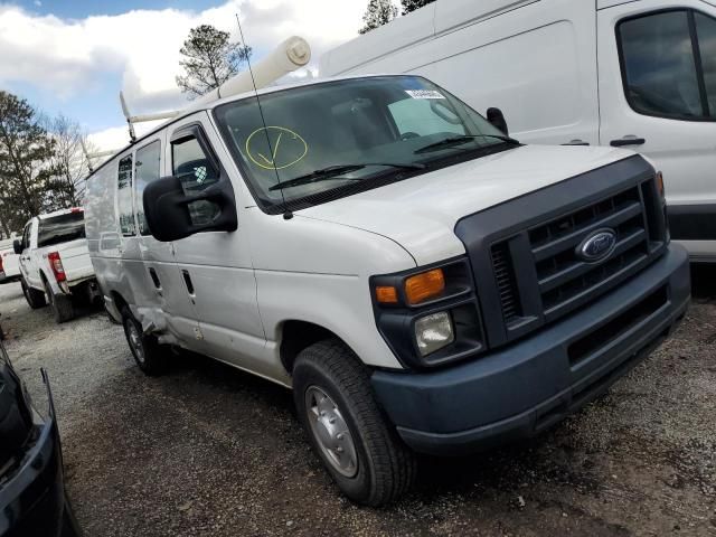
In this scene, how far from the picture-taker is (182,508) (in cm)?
310

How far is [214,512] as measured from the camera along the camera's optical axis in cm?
300

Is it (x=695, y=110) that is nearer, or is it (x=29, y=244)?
(x=695, y=110)

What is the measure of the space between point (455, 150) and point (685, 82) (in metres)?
2.17

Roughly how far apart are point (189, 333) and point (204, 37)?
30.6 meters

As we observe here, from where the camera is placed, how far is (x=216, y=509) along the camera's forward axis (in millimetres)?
3023

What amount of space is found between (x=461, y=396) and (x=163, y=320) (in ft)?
9.87

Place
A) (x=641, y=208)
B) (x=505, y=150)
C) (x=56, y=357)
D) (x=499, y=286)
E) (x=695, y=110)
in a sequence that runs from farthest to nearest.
(x=56, y=357) → (x=695, y=110) → (x=505, y=150) → (x=641, y=208) → (x=499, y=286)

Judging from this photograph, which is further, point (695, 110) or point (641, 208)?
point (695, 110)

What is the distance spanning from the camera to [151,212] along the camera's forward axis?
2.87 m

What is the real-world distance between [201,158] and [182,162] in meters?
0.37

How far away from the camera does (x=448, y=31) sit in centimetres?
605

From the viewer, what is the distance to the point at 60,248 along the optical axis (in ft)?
30.7

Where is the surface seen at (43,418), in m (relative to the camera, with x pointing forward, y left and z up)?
(2.14, 1.13, -0.54)

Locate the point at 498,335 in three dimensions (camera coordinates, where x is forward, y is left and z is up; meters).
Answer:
(2.22, -0.52, -0.25)

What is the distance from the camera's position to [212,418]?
13.9ft

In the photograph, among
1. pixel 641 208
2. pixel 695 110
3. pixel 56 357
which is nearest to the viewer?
pixel 641 208

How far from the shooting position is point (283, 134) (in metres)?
3.19

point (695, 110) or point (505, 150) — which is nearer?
point (505, 150)

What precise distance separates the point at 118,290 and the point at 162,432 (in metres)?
1.92

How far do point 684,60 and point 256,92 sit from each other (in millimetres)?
3079

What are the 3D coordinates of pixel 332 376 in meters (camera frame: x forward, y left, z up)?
(2.55, 0.11, -0.46)

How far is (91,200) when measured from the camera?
6.17 m
